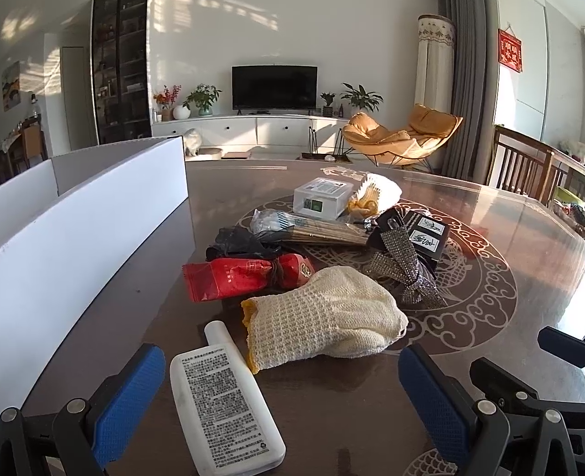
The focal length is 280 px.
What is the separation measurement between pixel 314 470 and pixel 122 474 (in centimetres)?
11.2

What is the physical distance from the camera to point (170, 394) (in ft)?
0.49

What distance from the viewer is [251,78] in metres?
2.58

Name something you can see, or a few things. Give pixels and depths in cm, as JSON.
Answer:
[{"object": "bench", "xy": [377, 428], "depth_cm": 13.7}, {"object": "white bottle", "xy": [224, 405], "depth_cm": 13.2}]

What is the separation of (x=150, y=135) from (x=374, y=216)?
3176 millimetres

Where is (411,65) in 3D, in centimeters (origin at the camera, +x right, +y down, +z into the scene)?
(126.7, -186.0, 240.5)

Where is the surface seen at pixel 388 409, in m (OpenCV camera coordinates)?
(0.063, 0.107, 0.148)

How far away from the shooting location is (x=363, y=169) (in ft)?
2.03

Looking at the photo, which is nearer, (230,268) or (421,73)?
(230,268)

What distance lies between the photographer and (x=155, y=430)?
0.411 ft

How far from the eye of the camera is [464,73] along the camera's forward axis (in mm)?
1985

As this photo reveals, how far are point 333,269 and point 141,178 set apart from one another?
0.24 metres

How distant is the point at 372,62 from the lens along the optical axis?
2.46 metres

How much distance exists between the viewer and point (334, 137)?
271.9cm

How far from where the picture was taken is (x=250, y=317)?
195 mm

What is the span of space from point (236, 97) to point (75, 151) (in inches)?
104.86

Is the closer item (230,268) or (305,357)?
(305,357)

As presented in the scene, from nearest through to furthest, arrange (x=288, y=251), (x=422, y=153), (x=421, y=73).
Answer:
(x=288, y=251), (x=422, y=153), (x=421, y=73)
